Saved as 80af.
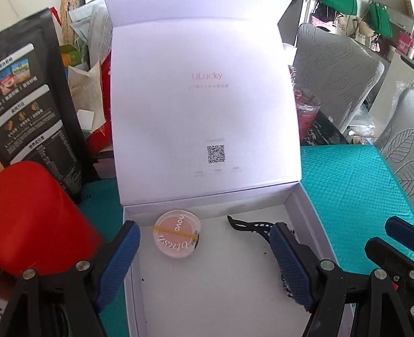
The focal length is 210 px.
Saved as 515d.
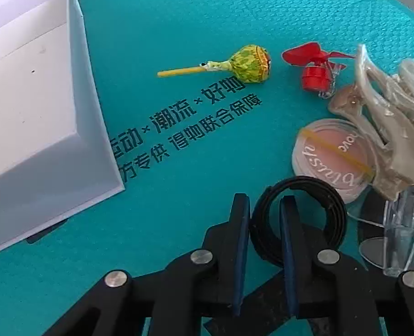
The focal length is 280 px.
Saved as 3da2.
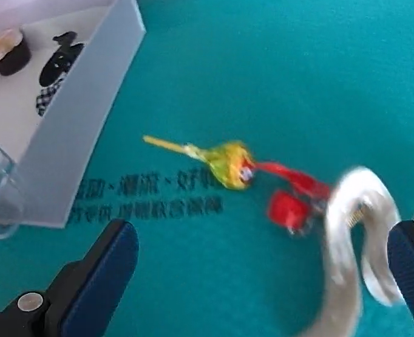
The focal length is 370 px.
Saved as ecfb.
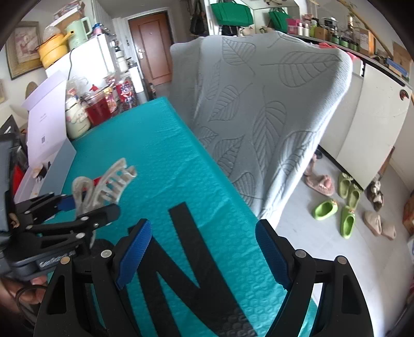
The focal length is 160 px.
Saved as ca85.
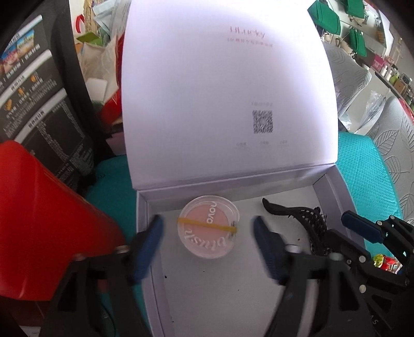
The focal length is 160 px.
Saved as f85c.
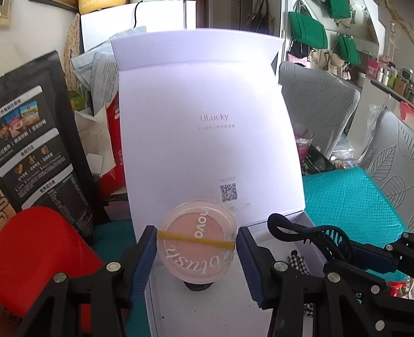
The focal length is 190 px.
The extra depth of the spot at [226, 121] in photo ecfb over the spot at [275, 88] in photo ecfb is 13.7cm.
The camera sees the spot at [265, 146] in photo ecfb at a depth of 30.8cm.
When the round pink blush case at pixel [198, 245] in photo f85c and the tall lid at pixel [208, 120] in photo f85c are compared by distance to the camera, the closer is the round pink blush case.
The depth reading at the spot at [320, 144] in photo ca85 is 13.4cm.
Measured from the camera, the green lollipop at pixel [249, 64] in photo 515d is 17.0cm away.
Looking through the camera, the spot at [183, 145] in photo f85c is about 20.9cm away.
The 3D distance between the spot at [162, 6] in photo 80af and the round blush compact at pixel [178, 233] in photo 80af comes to 26.2cm.
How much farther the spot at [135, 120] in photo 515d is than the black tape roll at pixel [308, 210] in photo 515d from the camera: 4.7cm.
